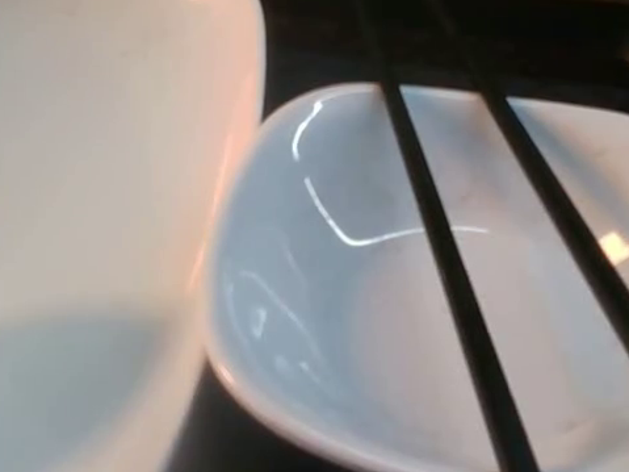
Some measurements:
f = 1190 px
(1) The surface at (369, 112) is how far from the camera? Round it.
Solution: 0.32 m
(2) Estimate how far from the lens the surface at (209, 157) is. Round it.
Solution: 0.32 m
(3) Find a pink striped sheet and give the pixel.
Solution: no pink striped sheet visible
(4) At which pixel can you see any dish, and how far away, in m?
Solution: (335, 321), 0.29 m
